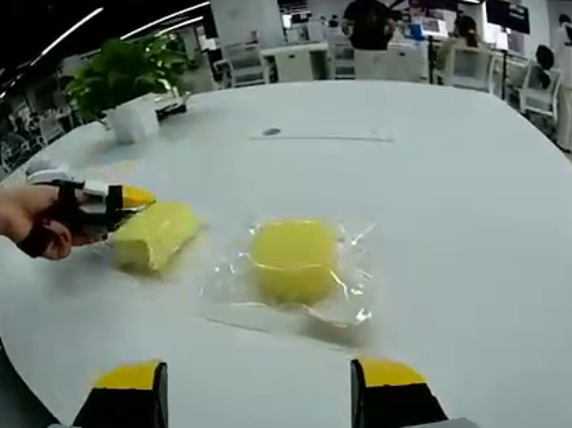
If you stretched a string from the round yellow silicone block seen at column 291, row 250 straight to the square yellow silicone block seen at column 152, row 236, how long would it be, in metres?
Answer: 0.155 m
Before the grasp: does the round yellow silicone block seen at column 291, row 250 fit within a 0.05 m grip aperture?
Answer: No
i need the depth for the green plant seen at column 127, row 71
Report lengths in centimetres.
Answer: 63.0 cm
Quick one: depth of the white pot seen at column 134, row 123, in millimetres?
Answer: 734 mm
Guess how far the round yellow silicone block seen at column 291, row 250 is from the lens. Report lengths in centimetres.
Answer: 24.4 cm
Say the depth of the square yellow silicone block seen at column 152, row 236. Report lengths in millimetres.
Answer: 300 mm
